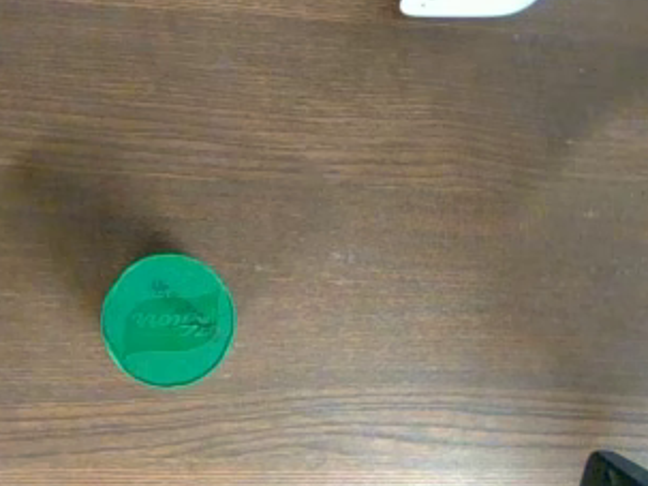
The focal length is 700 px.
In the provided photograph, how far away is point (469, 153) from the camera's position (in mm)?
471

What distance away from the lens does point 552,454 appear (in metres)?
0.476

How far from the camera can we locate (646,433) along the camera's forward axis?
0.495 metres

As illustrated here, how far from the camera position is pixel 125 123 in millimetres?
412

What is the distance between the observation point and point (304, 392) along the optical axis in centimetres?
43.4

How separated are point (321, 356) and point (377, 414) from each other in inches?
2.04

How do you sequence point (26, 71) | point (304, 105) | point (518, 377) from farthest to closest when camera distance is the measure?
point (518, 377)
point (304, 105)
point (26, 71)

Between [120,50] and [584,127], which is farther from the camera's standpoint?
[584,127]

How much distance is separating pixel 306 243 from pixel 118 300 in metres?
0.145

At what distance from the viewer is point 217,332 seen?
0.339 metres

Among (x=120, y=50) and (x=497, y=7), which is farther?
(x=497, y=7)

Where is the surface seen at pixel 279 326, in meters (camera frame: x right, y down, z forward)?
(-0.029, 0.052, 0.432)

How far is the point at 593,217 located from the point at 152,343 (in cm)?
31.6

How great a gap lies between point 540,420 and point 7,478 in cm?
33.8

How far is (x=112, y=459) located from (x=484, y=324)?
0.822 ft

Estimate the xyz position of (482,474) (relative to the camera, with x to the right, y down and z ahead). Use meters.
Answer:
(0.101, 0.150, 0.463)

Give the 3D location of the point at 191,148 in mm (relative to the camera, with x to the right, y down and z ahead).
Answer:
(-82, -58, 422)

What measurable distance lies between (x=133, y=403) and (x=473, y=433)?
21.9cm

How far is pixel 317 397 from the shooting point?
43.6 centimetres

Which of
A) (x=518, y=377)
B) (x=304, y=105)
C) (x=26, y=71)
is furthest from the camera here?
(x=518, y=377)

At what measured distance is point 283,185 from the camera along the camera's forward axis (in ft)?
1.432

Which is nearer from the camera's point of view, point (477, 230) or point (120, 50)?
point (120, 50)

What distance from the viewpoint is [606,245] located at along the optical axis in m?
0.494
